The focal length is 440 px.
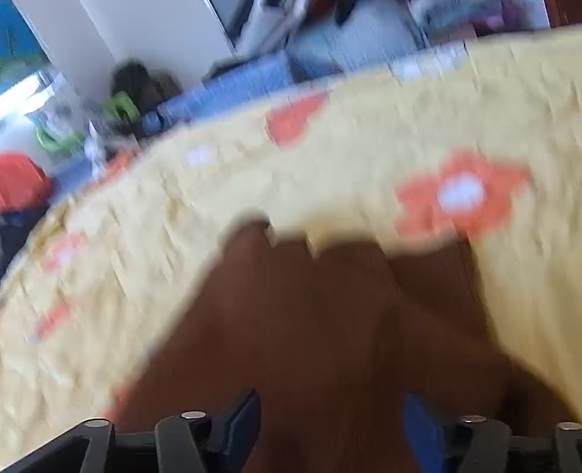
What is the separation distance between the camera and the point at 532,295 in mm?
197

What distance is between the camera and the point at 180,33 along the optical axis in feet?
8.785

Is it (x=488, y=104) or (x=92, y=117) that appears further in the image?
(x=92, y=117)

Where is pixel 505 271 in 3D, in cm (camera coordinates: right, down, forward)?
(11.4, 1.6, 21.8)

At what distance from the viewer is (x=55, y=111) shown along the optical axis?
2283 mm

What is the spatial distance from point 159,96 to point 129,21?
63.9 cm

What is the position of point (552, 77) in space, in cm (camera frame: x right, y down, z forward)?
(25.2, -16.8, 36.9)

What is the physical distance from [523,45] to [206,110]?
2.437 ft

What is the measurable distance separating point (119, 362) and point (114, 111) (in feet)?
8.799

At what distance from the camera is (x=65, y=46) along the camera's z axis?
2.563 metres

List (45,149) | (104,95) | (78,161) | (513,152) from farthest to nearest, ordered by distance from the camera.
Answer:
(104,95)
(45,149)
(78,161)
(513,152)

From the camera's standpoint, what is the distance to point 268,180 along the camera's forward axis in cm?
46.2

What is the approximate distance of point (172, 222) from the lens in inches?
19.38

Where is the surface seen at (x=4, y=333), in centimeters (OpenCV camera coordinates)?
(-41.0, 12.1, 52.7)

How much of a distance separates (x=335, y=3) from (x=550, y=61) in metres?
1.637

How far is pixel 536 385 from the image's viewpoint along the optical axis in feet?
0.485

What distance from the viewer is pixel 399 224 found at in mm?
297

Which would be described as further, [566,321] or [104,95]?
[104,95]

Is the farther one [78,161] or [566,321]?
[78,161]

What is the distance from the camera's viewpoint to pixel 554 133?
295 mm

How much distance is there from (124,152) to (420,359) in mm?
903

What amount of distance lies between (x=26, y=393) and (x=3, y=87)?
2551mm

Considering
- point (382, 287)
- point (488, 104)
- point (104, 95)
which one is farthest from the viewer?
point (104, 95)
